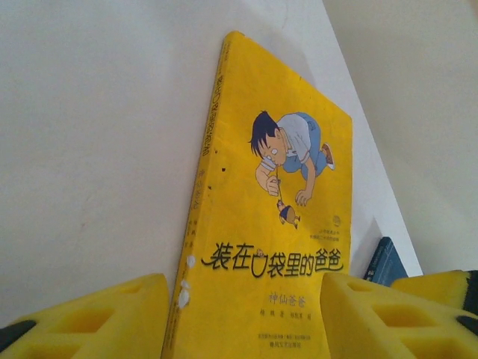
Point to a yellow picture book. column 276, row 224
